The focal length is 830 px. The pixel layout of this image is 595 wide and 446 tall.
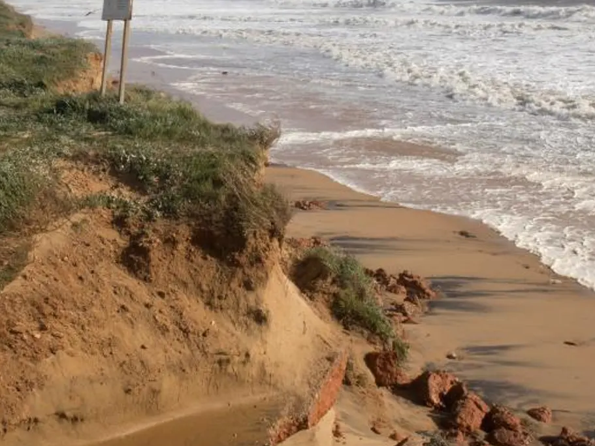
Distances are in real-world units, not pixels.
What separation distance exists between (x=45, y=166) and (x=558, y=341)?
4284 mm

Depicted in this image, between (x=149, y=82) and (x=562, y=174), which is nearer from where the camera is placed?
(x=562, y=174)

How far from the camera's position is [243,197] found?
5879 millimetres

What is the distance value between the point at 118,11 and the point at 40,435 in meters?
6.01

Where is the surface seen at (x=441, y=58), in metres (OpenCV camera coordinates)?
(4.32, -4.99, 25.60)

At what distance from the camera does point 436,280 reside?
818cm

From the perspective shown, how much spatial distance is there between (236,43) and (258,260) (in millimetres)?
28813

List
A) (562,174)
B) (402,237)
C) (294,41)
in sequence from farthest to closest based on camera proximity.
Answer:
(294,41) → (562,174) → (402,237)

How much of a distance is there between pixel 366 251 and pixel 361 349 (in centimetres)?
240

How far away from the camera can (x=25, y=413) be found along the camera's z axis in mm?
4671

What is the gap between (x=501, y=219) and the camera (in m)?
9.76

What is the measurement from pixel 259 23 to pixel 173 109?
3965 centimetres

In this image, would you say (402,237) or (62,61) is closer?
(402,237)

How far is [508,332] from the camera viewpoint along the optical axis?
713cm

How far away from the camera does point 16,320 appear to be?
16.1 ft

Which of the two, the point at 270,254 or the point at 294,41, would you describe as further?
the point at 294,41

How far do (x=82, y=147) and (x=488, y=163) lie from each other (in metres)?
7.18

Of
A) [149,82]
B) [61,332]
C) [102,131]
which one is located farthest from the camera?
[149,82]

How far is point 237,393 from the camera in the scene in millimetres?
5399

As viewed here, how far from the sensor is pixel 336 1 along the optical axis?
2908 inches

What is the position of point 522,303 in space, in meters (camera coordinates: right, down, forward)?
(1.94, 0.70, 7.60)

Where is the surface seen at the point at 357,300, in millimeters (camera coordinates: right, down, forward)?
(473, 618, 6865)

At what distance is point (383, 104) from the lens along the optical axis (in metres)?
17.6
